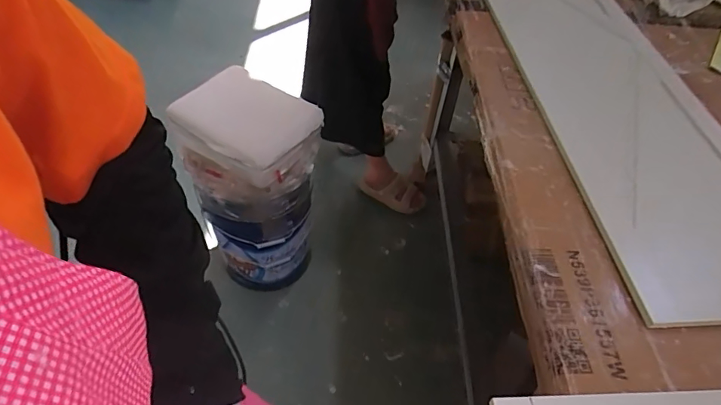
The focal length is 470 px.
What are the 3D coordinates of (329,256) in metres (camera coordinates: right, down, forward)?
(-0.094, 0.164, 1.447)

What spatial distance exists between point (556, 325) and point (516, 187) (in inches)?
8.42

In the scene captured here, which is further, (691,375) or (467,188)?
(467,188)

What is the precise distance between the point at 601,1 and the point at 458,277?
0.726 metres

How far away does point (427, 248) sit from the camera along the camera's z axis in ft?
4.767

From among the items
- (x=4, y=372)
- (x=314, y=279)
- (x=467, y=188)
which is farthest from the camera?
(x=314, y=279)

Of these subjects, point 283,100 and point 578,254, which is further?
point 283,100

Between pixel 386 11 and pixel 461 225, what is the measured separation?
1.897ft

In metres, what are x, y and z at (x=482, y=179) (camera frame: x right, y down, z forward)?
(0.326, -0.061, 1.264)

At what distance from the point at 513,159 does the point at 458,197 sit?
583 mm

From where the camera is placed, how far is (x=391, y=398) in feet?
3.938

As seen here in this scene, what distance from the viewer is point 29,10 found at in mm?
212

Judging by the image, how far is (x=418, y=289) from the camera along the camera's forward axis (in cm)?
138.4

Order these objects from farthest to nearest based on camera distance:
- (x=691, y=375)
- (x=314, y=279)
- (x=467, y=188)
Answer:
(x=314, y=279)
(x=467, y=188)
(x=691, y=375)

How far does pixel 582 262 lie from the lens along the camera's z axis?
0.581 metres

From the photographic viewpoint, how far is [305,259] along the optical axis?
137.2 centimetres

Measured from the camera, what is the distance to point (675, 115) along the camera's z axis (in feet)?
2.336

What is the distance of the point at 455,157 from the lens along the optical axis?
4.695 ft

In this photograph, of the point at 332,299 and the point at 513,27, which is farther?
the point at 332,299

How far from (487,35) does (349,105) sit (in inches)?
22.74

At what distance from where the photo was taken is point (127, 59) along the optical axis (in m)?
0.313

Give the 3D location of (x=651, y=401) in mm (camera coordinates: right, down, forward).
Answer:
(290, 198, 470)

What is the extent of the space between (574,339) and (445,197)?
2.571 ft
